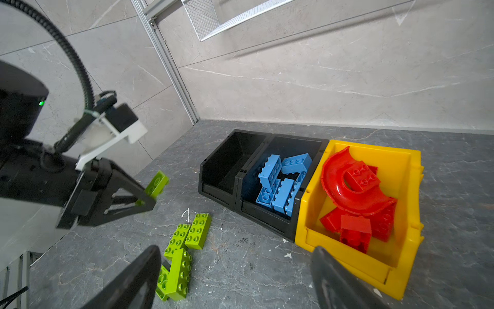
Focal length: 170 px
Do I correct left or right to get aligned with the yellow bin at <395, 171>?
right

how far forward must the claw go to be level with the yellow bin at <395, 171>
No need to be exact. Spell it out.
seventeen centimetres

